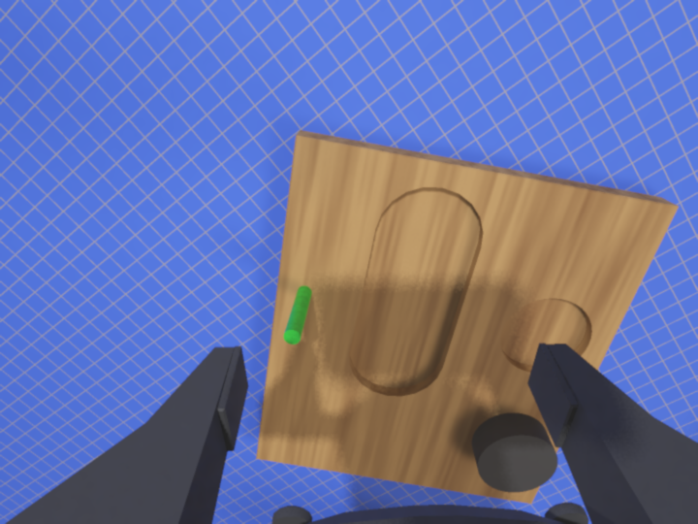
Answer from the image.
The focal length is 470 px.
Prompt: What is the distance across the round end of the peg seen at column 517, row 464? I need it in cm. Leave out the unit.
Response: 3.5

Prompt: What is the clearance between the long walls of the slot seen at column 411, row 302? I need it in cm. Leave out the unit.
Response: 4.2

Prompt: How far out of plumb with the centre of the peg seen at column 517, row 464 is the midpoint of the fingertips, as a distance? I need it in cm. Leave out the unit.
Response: 11.9

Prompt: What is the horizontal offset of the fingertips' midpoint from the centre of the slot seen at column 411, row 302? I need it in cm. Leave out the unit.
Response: 3.0

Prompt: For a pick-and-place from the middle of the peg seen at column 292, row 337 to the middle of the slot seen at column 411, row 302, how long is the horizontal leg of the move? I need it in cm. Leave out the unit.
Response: 4.4

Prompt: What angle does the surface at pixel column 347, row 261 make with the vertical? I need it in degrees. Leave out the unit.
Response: 90

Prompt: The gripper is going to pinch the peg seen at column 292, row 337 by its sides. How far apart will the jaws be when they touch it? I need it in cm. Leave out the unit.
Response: 0.6

